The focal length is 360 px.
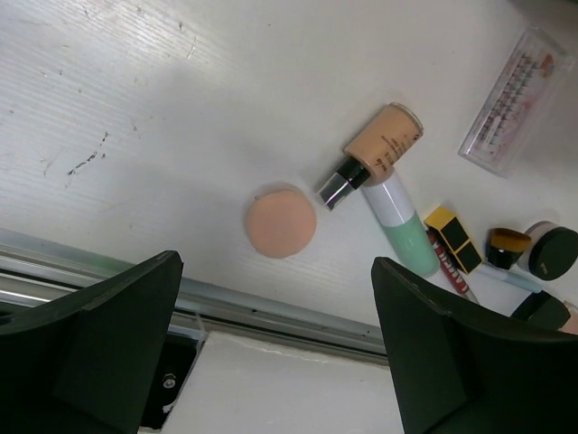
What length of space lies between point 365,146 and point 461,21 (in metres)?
0.132

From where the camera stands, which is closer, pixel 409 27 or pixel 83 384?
pixel 83 384

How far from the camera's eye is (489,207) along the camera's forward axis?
0.362 m

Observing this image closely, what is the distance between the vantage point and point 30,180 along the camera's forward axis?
0.766 ft

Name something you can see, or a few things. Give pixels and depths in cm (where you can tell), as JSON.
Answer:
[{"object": "foundation bottle", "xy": [380, 149], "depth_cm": 26.4}, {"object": "mint-green tube", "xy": [401, 230], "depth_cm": 30.4}, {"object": "clear eyelash case", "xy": [517, 100]}]

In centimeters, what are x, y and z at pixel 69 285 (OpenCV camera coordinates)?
(-17.2, 5.1, 27.5)

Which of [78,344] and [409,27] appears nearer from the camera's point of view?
[78,344]

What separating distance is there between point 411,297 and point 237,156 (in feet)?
0.639

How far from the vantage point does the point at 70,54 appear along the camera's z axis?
215 mm

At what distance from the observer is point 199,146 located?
257 mm

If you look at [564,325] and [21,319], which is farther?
[564,325]

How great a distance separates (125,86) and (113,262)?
0.131m

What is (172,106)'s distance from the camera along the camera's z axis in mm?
243

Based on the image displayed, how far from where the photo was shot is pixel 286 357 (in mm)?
346

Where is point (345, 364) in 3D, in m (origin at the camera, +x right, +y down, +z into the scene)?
(0.060, 0.153, 0.375)

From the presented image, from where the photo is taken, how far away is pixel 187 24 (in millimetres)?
227

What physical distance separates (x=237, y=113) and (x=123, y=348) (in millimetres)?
193

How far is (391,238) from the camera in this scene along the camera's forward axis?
0.318 metres
